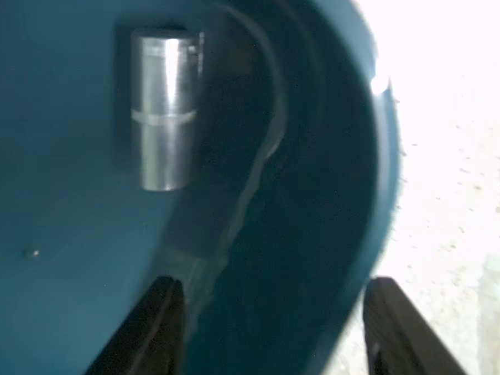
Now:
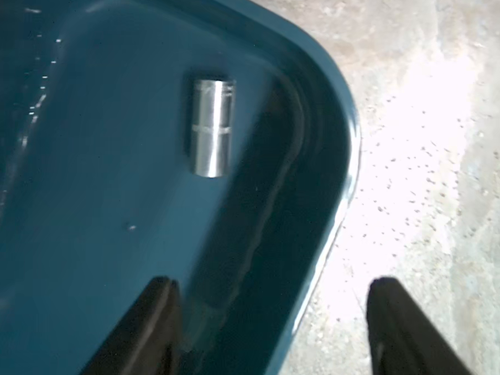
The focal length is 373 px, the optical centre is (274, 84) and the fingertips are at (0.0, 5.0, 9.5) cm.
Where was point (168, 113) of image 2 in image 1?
[83, 89]
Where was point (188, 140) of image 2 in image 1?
[124, 132]
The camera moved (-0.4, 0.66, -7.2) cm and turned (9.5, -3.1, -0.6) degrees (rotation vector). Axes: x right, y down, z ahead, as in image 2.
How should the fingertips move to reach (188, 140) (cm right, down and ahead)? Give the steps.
Same point in image 1: (124, 132)
Lens distortion: small
Corrected for the turn = (124, 132) rotated by (-9.5, 3.1, 0.6) degrees = (141, 194)
Disparity in y = 194 − 140 = 54 px
Pixels from centre = 194 − 84 = 110 px
Depth = (focal length × move down − pixels from centre × move ahead) / disparity = (373 × 0.66 − 110 × (-7.2)) / 54 = (246.18 − (-792)) / 54 = 1038.18 / 54 = 19.2 cm
Right of the camera ≈ -4.5 cm
Down from the camera ≈ 2.7 cm
Offset = (right, down, depth) − fingertips = (-4.5, 2.7, 19.2) − (0.0, 5.0, 9.5) = (-4.5, -2.3, 9.7) cm
Between the fingers? no
